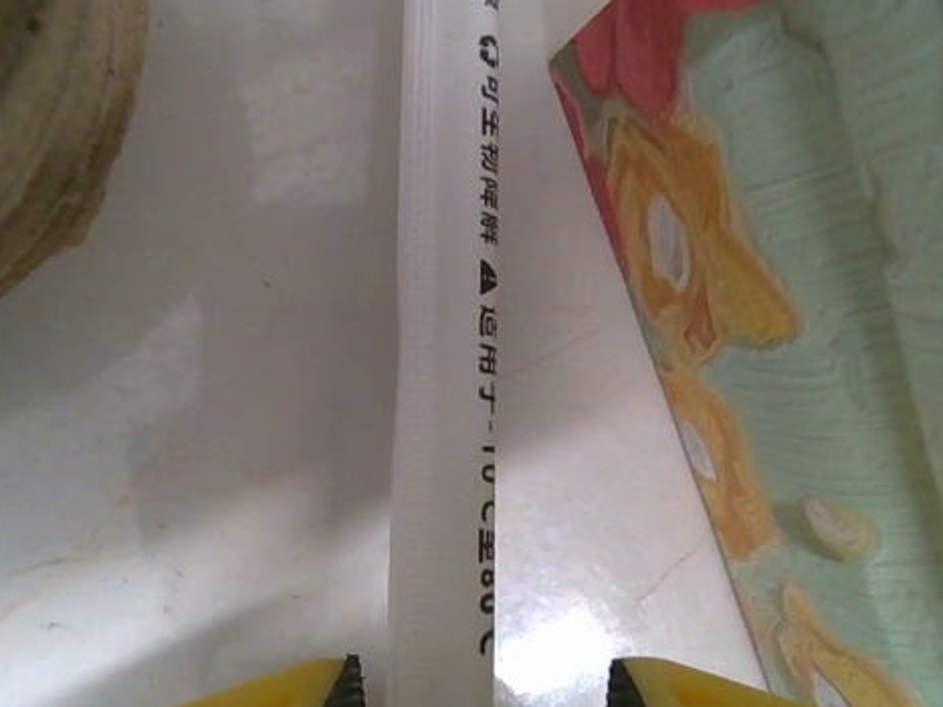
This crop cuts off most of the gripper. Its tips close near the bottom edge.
Prompt: Estimate the camera's range to the white wrapped straw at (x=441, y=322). I need it in inches. Roughly is fine. Format: JSON
Response: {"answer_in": 3}

Prompt: Compute the x-y correction (gripper frame, no approach) needed to point the gripper at the white wrapped straw. I need it in inches. Roughly is fine. Format: JSON Use signs: + is left and up.
Response: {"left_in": 0, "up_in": 2}

